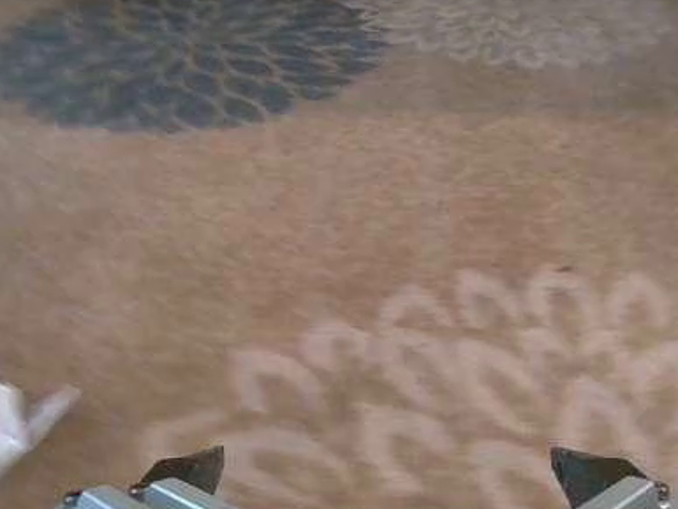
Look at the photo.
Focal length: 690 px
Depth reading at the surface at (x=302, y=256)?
42.6 centimetres
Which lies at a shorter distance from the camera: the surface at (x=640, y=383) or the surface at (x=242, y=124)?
the surface at (x=640, y=383)
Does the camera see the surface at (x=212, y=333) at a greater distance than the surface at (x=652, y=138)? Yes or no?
no
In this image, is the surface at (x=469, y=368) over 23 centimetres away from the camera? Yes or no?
yes
